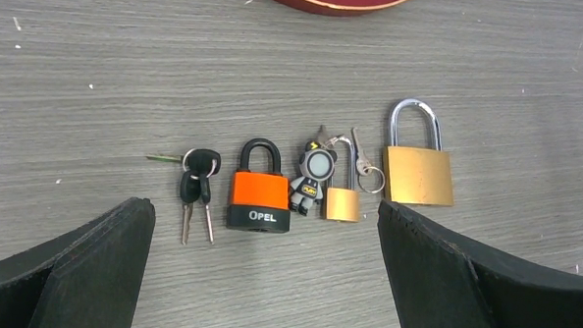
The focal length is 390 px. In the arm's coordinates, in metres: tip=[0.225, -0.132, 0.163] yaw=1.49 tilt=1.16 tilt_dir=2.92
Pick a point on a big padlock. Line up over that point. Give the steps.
Big padlock: at (418, 179)
Where the gripper would land: (206, 237)
Gap right in the picture ≈ 0.179 m
Gap up in the picture ≈ 0.051 m
Picture right, in the arm's axes = (cos(yaw), sin(yaw)) = (cos(1.49), sin(1.49)) = (0.081, 0.997)
Picture up, in the arm's axes = (-sin(yaw), cos(yaw)) = (-0.997, 0.081)
Move = gap right · picture right + gap up · picture up = 0.179 · (0.081, 0.997) + 0.051 · (-0.997, 0.081) = (-0.036, 0.183) m
New position = tip + move = (0.225, -0.132) + (-0.036, 0.183) = (0.189, 0.051) m
Length of the move = √((-0.036)² + 0.183²) = 0.187 m
Lined up already (within 0.02 m)? 0.187 ≥ 0.02, so no
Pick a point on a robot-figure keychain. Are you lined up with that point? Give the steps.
Robot-figure keychain: at (316, 161)
Where the gripper would land: (206, 237)
Gap right in the picture ≈ 0.081 m
Gap up in the picture ≈ 0.059 m
Picture right, in the arm's axes = (cos(yaw), sin(yaw)) = (cos(1.49), sin(1.49)) = (0.081, 0.997)
Picture up, in the arm's axes = (-sin(yaw), cos(yaw)) = (-0.997, 0.081)
Move = gap right · picture right + gap up · picture up = 0.081 · (0.081, 0.997) + 0.059 · (-0.997, 0.081) = (-0.052, 0.086) m
New position = tip + move = (0.225, -0.132) + (-0.052, 0.086) = (0.173, -0.046) m
Length of the move = √((-0.052)² + 0.086²) = 0.100 m
Lined up (within 0.02 m)? 0.100 ≥ 0.02, so no
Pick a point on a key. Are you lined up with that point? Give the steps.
Key: at (189, 186)
Where the gripper would land: (206, 237)
Gap right in the picture ≈ -0.016 m
Gap up in the picture ≈ 0.034 m
Picture right, in the arm's axes = (cos(yaw), sin(yaw)) = (cos(1.49), sin(1.49)) = (0.081, 0.997)
Picture up, in the arm's axes = (-sin(yaw), cos(yaw)) = (-0.997, 0.081)
Move = gap right · picture right + gap up · picture up = -0.016 · (0.081, 0.997) + 0.034 · (-0.997, 0.081) = (-0.035, -0.013) m
New position = tip + move = (0.225, -0.132) + (-0.035, -0.013) = (0.190, -0.145) m
Length of the move = √((-0.035)² + (-0.013)²) = 0.037 m
Lined up (within 0.02 m)? 0.037 ≥ 0.02, so no
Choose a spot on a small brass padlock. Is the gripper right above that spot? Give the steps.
Small brass padlock: at (343, 200)
Where the gripper would land: (206, 237)
Gap right in the picture ≈ 0.106 m
Gap up in the picture ≈ 0.030 m
Picture right, in the arm's axes = (cos(yaw), sin(yaw)) = (cos(1.49), sin(1.49)) = (0.081, 0.997)
Picture up, in the arm's axes = (-sin(yaw), cos(yaw)) = (-0.997, 0.081)
Move = gap right · picture right + gap up · picture up = 0.106 · (0.081, 0.997) + 0.030 · (-0.997, 0.081) = (-0.021, 0.108) m
New position = tip + move = (0.225, -0.132) + (-0.021, 0.108) = (0.204, -0.024) m
Length of the move = √((-0.021)² + 0.108²) = 0.110 m
Lined up (within 0.02 m)? 0.110 ≥ 0.02, so no
